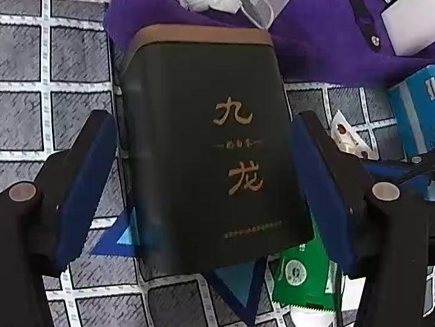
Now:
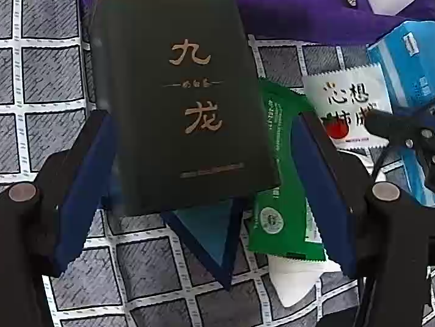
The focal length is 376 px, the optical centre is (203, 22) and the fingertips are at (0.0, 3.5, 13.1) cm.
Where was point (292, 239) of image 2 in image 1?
[313, 290]
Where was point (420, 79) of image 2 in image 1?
out of view
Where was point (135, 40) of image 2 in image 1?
[178, 96]
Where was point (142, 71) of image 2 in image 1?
[184, 129]
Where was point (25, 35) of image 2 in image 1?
[55, 78]
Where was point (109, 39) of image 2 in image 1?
[150, 94]
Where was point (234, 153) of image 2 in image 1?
[272, 211]
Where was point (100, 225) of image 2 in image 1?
[133, 272]
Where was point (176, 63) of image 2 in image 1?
[219, 123]
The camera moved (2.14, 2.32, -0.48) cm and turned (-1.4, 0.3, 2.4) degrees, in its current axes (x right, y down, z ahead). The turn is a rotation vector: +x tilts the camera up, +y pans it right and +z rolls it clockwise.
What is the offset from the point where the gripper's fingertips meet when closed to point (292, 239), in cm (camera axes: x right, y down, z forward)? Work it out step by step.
In image 1: (313, 290)
Lens distortion: too large to triangulate
Depth ≈ 18.9 cm
Right of the camera ≈ 5.2 cm
Down from the camera ≈ 12.6 cm
Offset = (right, down, depth) - fingertips = (5.2, 12.6, 18.9) - (0.0, 3.5, 13.1) = (5.2, 9.1, 5.8) cm
If I closed now, would that point be between the fingertips? no
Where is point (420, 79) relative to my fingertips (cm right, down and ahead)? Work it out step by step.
In image 1: out of view, so can't triangulate
Depth ≈ 26.8 cm
Right of the camera ≈ 17.7 cm
Down from the camera ≈ 4.6 cm
Offset = (right, down, depth) - fingertips = (17.7, 4.6, 26.8) - (0.0, 3.5, 13.1) = (17.7, 1.1, 13.7) cm
If I closed now, would that point be between the fingertips? no
